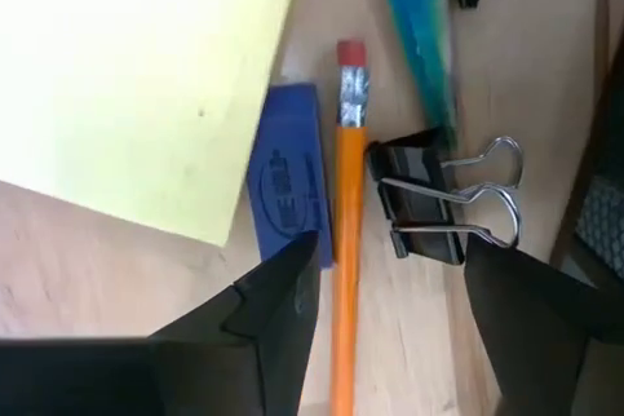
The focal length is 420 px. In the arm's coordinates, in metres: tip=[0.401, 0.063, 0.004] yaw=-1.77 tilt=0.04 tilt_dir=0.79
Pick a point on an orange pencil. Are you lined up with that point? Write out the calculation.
Orange pencil: pixel (350, 48)
Spot straight below the gripper: (401, 237)
Offset right in the image ≈ -0.014 m
Offset up in the image ≈ 0.051 m
Image right, in the arm's axes = (cos(yaw), sin(yaw)) = (cos(-1.77), sin(-1.77)) = (-0.198, -0.980)
Image up, in the arm's axes = (-sin(yaw), cos(yaw)) = (0.980, -0.198)
Move = offset right × image right + offset up × image up = -0.014 × (-0.198, -0.980) + 0.051 × (0.980, -0.198) = (0.053, 0.004) m
New position = tip + move = (0.401, 0.063) + (0.053, 0.004) = (0.454, 0.067) m
Length of the move = √(0.053² + 0.004²) = 0.053 m
Lined up (within 0.02 m)? 0.053 ≥ 0.02, so no
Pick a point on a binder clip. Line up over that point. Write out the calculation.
Binder clip: pixel (410, 171)
Spot straight below the gripper: (401, 237)
Offset right in the image ≈ 0.001 m
Offset up in the image ≈ 0.021 m
Image right, in the arm's axes = (cos(yaw), sin(yaw)) = (cos(-1.77), sin(-1.77)) = (-0.198, -0.980)
Image up, in the arm's axes = (-sin(yaw), cos(yaw)) = (0.980, -0.198)
Move = offset right × image right + offset up × image up = 0.001 × (-0.198, -0.980) + 0.021 × (0.980, -0.198) = (0.020, -0.005) m
New position = tip + move = (0.401, 0.063) + (0.020, -0.005) = (0.421, 0.058) m
Length of the move = √(0.020² + (-0.005)²) = 0.021 m
Lined up already (within 0.02 m)? 0.021 ≥ 0.02, so no
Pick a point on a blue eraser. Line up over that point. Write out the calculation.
Blue eraser: pixel (287, 178)
Spot straight below the gripper: (401, 237)
Offset right in the image ≈ -0.031 m
Offset up in the image ≈ 0.018 m
Image right, in the arm's axes = (cos(yaw), sin(yaw)) = (cos(-1.77), sin(-1.77)) = (-0.198, -0.980)
Image up, in the arm's axes = (-sin(yaw), cos(yaw)) = (0.980, -0.198)
Move = offset right × image right + offset up × image up = -0.031 × (-0.198, -0.980) + 0.018 × (0.980, -0.198) = (0.024, 0.027) m
New position = tip + move = (0.401, 0.063) + (0.024, 0.027) = (0.425, 0.090) m
Length of the move = √(0.024² + 0.027²) = 0.036 m
Lined up already (within 0.02 m)? 0.036 ≥ 0.02, so no
